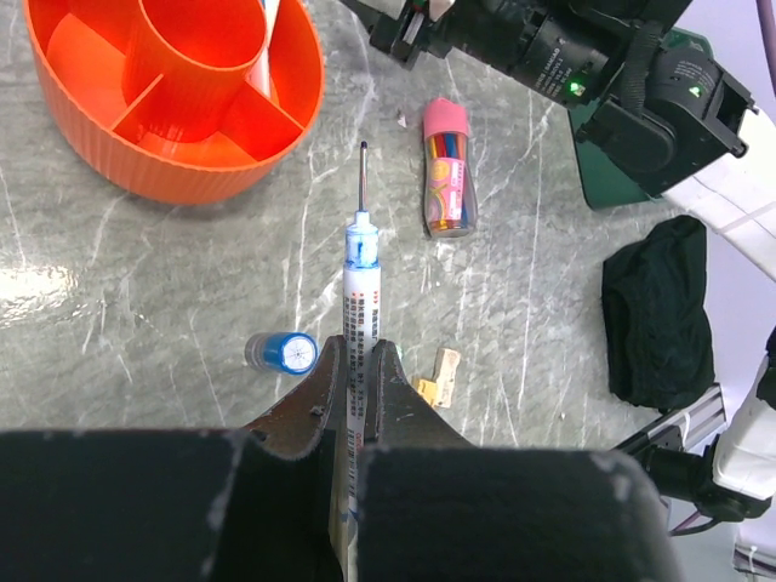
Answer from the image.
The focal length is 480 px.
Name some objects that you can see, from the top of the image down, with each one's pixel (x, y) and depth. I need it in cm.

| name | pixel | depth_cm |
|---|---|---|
| orange round organizer | [157, 96] | 25.6 |
| black cloth | [660, 348] | 64.1 |
| small wooden block | [448, 360] | 45.2 |

